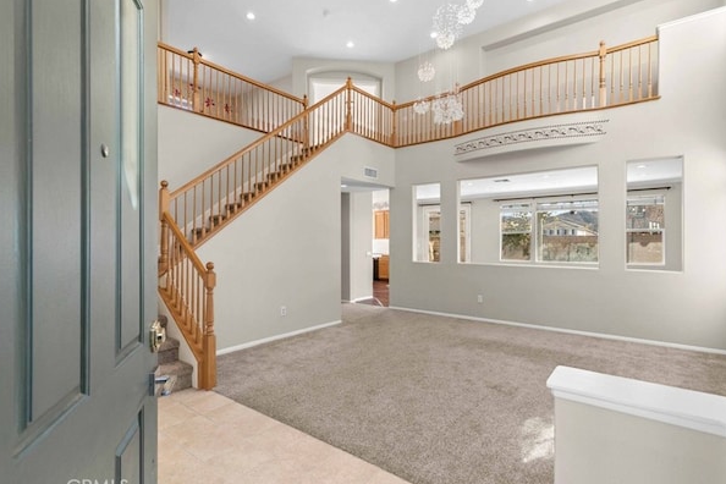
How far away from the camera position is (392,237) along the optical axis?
289 inches

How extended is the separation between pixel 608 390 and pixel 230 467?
214 centimetres

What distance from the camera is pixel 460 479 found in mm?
2140

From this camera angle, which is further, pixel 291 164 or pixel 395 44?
pixel 395 44

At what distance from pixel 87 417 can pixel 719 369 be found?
5.47 metres

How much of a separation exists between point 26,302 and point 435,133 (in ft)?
23.5

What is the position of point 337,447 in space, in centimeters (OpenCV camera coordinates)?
(-17, 138, 249)

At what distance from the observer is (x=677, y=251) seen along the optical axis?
7089 millimetres

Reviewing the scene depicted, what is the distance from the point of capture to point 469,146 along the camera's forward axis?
6106 millimetres

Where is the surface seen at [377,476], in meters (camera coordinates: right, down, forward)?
(0.09, 1.38, 2.19)

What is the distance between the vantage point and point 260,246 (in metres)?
4.95

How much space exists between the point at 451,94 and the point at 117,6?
4599mm

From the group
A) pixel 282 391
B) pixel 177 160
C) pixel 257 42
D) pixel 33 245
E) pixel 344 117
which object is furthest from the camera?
pixel 257 42

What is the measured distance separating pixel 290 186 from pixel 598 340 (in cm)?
483

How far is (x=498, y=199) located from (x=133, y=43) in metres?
9.26

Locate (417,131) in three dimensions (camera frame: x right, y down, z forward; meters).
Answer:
(1.17, -2.36, 7.74)

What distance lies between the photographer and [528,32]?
6.94m

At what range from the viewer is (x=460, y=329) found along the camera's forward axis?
5687 millimetres

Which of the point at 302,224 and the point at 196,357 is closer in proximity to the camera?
the point at 196,357

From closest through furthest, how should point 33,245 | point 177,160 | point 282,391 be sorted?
point 33,245
point 282,391
point 177,160

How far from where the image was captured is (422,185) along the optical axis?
712cm

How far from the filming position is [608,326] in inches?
200

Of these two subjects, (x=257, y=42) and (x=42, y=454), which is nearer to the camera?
(x=42, y=454)
